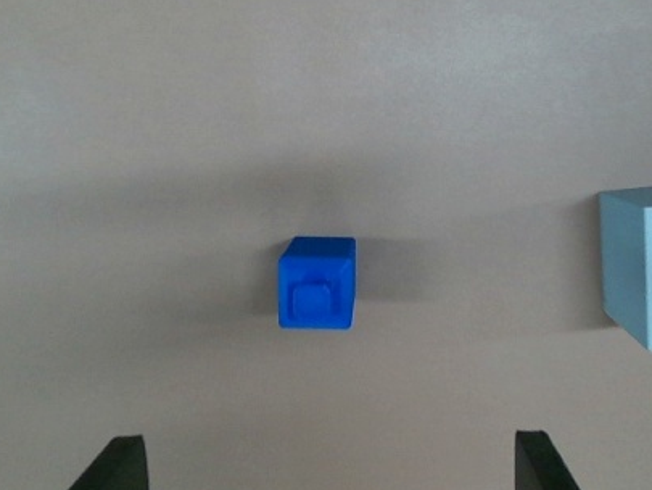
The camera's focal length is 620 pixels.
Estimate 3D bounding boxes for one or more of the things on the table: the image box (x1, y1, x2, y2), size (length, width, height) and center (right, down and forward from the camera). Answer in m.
- blue cube: [279, 235, 356, 329]; [0.046, 0.045, 0.081]; [-0.002, 0.019, 0.412] m

